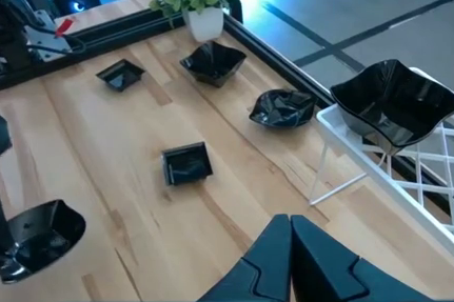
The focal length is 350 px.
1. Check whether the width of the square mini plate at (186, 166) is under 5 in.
yes
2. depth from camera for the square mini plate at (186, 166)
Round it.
18 in
